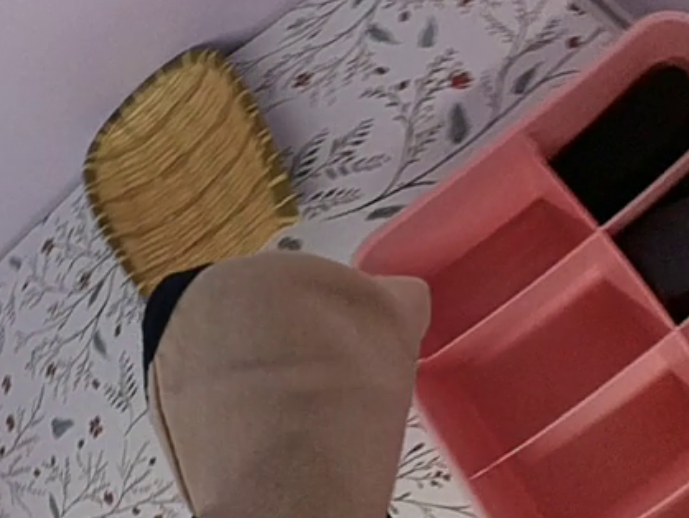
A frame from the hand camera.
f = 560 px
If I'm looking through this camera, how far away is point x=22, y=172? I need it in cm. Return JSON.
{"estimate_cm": 46.6}
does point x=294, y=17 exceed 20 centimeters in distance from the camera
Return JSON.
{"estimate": true}
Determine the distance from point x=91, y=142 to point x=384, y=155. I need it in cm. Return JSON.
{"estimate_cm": 26.4}
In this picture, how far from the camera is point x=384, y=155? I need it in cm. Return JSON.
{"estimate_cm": 38.1}
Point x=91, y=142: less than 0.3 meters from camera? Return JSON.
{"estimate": false}
